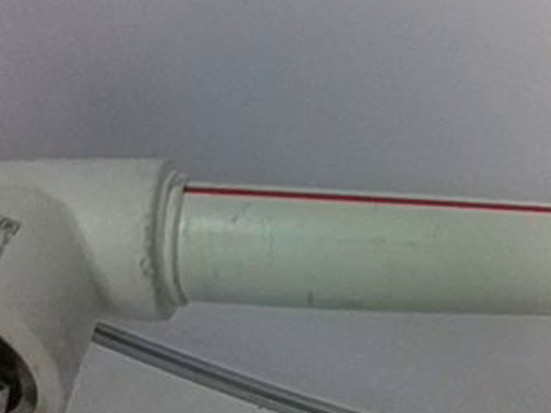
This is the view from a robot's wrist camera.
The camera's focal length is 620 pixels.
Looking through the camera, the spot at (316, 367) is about 0.611 m away.
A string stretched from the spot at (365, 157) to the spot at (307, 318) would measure 0.180 m.
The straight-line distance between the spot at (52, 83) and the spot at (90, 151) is 0.087 m.
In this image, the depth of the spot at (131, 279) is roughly 0.115 m.
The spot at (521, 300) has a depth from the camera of 0.118 m.
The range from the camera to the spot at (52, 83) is 0.640 m.
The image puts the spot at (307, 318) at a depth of 0.593 m.
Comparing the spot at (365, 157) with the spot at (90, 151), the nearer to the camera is the spot at (365, 157).
